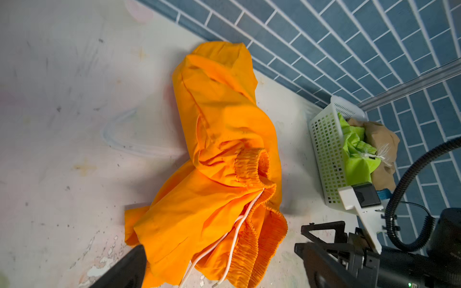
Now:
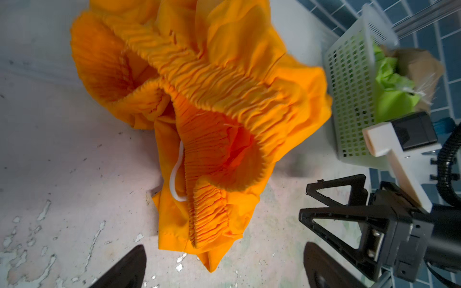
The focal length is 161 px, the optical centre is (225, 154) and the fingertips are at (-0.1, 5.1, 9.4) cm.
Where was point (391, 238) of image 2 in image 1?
[352, 266]
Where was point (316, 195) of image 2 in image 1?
[308, 235]
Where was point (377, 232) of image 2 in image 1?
[344, 262]
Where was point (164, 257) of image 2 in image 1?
[192, 274]
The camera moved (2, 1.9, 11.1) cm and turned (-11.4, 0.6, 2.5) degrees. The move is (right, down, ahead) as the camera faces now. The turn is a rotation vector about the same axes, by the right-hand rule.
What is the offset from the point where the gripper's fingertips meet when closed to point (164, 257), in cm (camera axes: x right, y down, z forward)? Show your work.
Same point in image 1: (192, 274)
Lens distortion: small
With the camera's turn undone = (192, 274) rotated by (11.4, -0.6, -2.5) degrees = (198, 231)
Disparity in x = 198 - 164 = 34 px
Pixels from centre = 198 - 225 = -27 px
Depth = (focal length * move right - pixels from centre * move ahead) / disparity = (161 * 2 - (-27) * 11.1) / 34 = (322 - (-299.7)) / 34 = 621.7 / 34 = 18.3 cm
Right of the camera ≈ -6.9 cm
Down from the camera ≈ 10.8 cm
From the fingertips = (right, down, depth) - fingertips = (-6.9, 10.8, 18.3) - (-0.1, 5.1, 9.4) = (-6.8, 5.7, 8.9) cm
Would closing now pinch that exact spot? no
